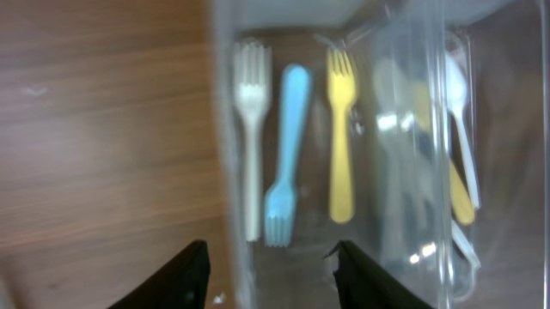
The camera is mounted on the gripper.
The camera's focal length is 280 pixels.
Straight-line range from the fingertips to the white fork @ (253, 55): 20 cm.
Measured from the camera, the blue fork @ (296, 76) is 26 cm away.
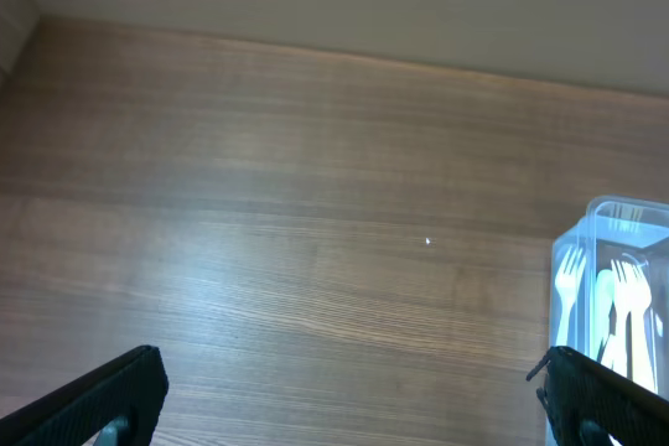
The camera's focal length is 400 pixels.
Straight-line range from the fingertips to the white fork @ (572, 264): 45 cm.
